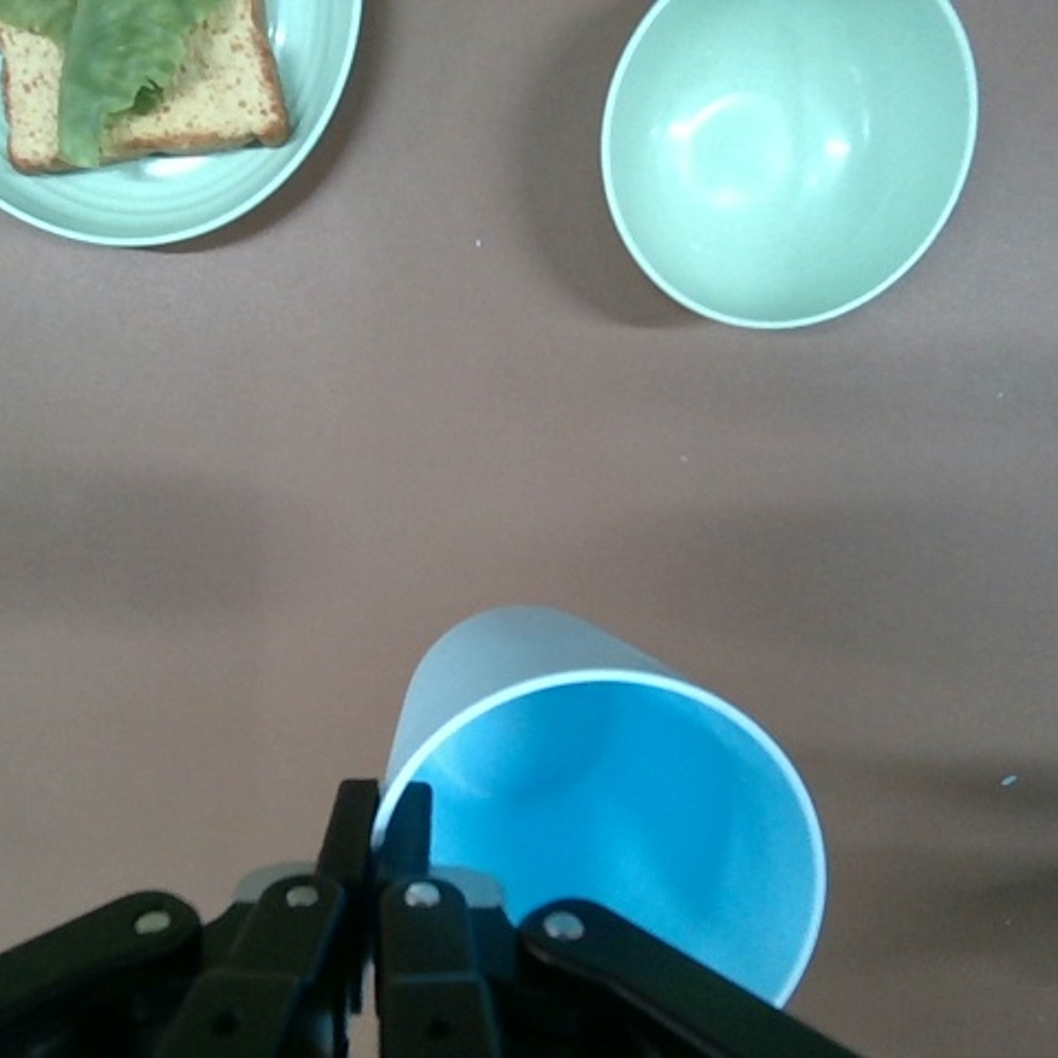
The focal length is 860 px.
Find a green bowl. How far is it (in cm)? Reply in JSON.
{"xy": [790, 137], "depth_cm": 35.0}
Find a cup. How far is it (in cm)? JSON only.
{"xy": [594, 776], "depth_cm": 22.1}
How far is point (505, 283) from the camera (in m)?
0.379
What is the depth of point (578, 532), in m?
0.409
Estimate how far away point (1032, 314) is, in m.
0.376
